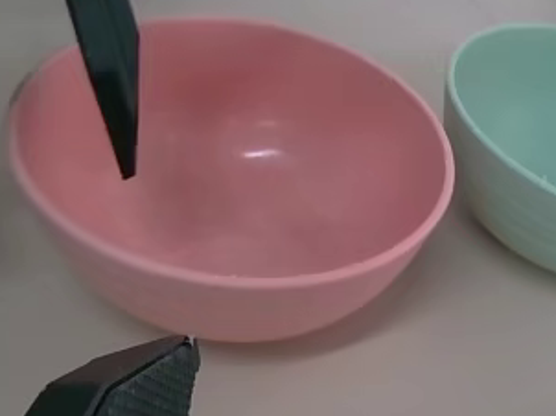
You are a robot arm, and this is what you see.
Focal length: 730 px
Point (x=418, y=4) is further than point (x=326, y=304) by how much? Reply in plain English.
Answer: 221 millimetres farther.
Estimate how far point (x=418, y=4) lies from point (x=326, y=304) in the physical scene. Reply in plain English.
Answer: About 274 millimetres, straight-line.
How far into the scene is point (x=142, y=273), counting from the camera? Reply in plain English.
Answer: 191 millimetres from the camera.
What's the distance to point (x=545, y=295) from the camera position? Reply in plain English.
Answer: Approximately 262 millimetres.
